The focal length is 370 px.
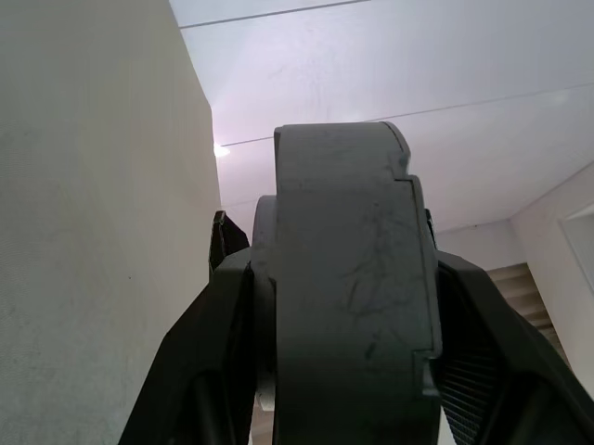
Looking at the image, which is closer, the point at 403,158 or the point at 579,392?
the point at 579,392

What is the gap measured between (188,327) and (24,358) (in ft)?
0.52

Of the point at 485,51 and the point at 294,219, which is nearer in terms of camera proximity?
the point at 294,219

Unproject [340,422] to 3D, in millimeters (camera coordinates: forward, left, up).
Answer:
(65, -8, -35)

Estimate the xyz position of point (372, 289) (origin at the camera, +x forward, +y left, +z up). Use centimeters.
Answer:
(6.9, -1.4, -1.2)

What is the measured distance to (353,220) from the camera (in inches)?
3.00

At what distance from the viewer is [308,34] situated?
2.503 feet

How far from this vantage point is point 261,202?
10.0cm

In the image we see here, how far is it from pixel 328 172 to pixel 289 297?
3.1cm

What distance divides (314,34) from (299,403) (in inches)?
32.40

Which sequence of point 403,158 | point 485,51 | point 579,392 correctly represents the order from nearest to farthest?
point 579,392
point 403,158
point 485,51

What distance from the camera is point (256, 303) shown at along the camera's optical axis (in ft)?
0.26

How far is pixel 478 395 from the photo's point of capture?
0.211 ft

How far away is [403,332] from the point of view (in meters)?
0.07

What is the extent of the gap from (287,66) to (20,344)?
0.77 m

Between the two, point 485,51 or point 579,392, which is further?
point 485,51

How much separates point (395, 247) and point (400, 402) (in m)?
0.03

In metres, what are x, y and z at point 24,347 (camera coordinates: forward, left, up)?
(0.172, 0.130, -0.058)

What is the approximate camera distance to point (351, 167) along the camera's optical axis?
0.280 ft

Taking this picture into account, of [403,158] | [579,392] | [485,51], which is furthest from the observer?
[485,51]

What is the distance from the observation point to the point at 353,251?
72 mm

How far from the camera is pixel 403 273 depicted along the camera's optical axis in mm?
71
